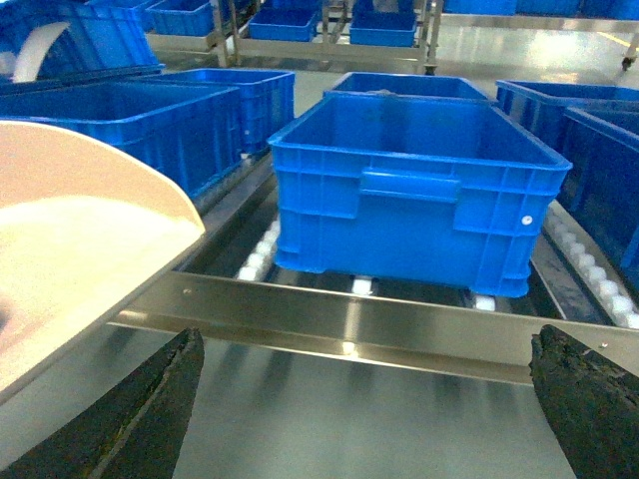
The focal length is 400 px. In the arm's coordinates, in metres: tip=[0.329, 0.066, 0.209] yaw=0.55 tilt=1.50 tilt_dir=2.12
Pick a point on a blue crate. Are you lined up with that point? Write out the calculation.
Blue crate: at (414, 184)
Going straight down, the gripper lands: below the picture
Offset right in the picture ≈ 0.080 m
Offset up in the picture ≈ 0.311 m
Picture right, in the arm's axes = (cos(yaw), sin(yaw)) = (cos(0.55), sin(0.55)) = (0.853, 0.523)
Picture up, in the arm's axes = (-sin(yaw), cos(yaw)) = (-0.523, 0.853)
Move = offset right × picture right + offset up × picture up = 0.080 × (0.853, 0.523) + 0.311 × (-0.523, 0.853) = (-0.094, 0.307) m
Target = tip + move = (0.329, 0.066) + (-0.094, 0.307) = (0.235, 0.373) m
Distance to move = √((-0.094)² + 0.307²) = 0.321 m
Lined up (within 0.02 m)? 0.321 ≥ 0.02, so no
